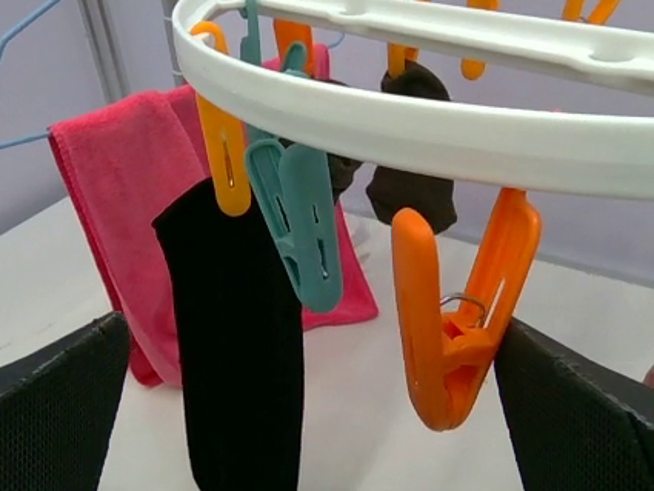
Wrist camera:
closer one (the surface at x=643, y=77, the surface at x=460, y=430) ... the surface at x=643, y=77
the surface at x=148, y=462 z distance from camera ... 480 mm
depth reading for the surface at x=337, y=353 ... 569 mm
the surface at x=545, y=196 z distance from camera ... 653 mm
